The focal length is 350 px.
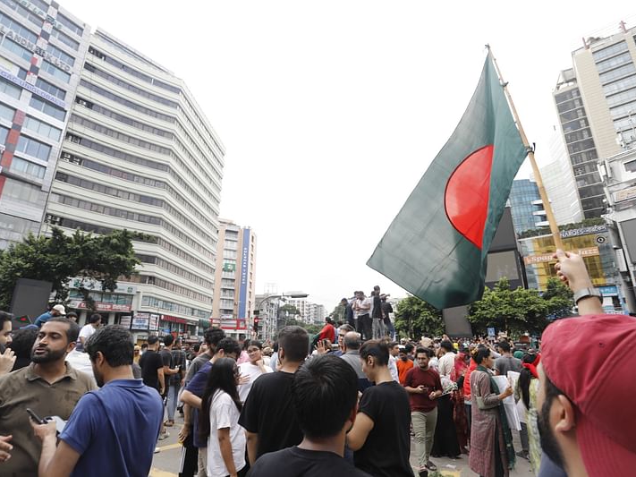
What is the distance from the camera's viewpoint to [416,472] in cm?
570

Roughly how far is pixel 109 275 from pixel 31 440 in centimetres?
2631

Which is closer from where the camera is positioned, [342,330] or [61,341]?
[61,341]

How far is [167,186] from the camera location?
151ft

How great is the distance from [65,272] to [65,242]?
1.96 m

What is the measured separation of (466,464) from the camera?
6281 mm

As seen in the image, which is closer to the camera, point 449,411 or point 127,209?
point 449,411

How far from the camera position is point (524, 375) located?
16.7 feet

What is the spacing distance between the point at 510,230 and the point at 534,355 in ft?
137

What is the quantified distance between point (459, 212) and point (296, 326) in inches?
99.7

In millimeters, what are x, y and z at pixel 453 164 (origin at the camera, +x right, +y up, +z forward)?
(1776, 971, 4624)

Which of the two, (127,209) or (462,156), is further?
(127,209)

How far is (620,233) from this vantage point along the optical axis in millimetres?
43034

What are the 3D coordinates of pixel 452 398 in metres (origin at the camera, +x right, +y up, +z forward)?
(2.75, -3.29, 7.26)

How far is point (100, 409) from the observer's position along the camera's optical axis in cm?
204

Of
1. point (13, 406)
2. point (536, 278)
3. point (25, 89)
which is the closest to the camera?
point (13, 406)

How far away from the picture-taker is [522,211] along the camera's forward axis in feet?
244

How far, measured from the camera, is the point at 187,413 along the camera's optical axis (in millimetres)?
4340

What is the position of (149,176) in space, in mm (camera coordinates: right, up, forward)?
(-21606, 7920, 44817)

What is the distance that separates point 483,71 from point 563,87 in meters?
84.5

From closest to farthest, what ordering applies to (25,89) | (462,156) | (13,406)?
(13,406) < (462,156) < (25,89)

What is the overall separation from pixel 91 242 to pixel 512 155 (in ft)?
86.9

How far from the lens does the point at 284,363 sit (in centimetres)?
309
